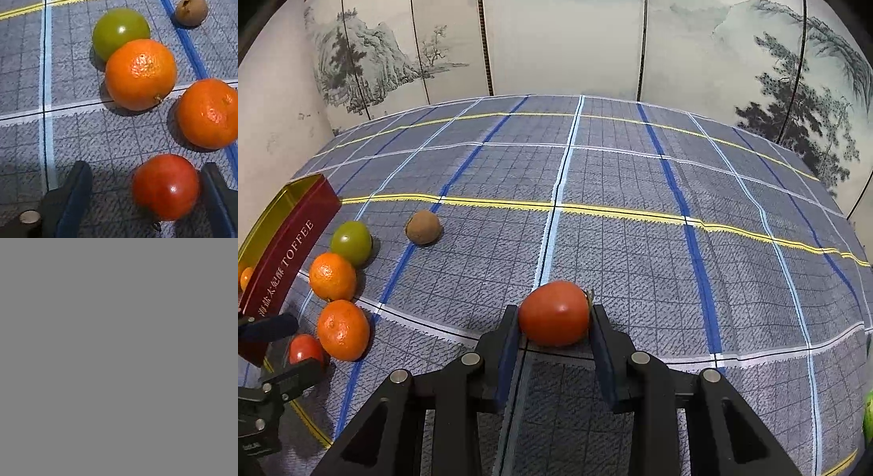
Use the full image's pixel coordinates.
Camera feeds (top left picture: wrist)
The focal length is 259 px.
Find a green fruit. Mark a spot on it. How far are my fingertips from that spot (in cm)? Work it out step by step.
Where the fingertips would meet: pixel (143, 166), depth ≈ 13.1 cm
Green fruit: pixel (120, 32), depth ≈ 14.6 cm
Ahead = object depth − fingertip depth = 14.6 − 13.1 = 1.5 cm
Right of the fingertips ≈ -1.3 cm
Down from the fingertips ≈ -7.3 cm
Total distance = √(ahead² + right² + down²) = √(1.5² + (-1.3)² + (-7.3)²) = 7.6 cm
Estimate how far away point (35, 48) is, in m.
0.179
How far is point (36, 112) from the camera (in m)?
0.150
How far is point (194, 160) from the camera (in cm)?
13.8
